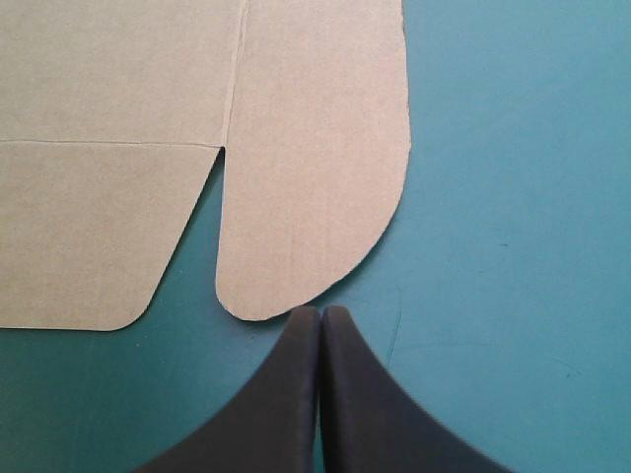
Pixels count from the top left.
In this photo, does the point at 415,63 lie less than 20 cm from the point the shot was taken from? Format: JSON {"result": false}
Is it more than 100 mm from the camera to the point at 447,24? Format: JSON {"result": true}
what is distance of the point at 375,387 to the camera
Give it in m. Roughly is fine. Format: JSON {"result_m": 0.08}
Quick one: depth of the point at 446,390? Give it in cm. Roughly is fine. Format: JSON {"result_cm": 18}
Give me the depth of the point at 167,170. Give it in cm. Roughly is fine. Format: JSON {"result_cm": 23}
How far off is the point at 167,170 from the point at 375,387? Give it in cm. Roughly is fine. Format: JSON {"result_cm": 17}
